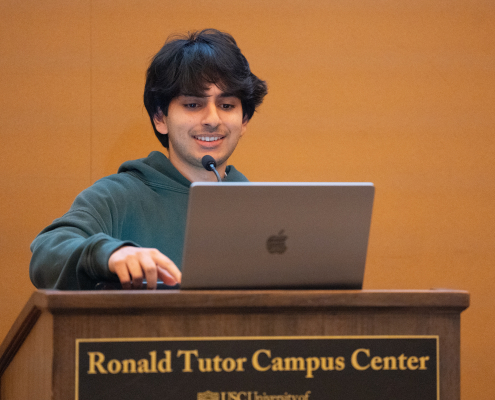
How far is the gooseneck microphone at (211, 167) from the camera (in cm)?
455.7
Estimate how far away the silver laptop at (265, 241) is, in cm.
373.0
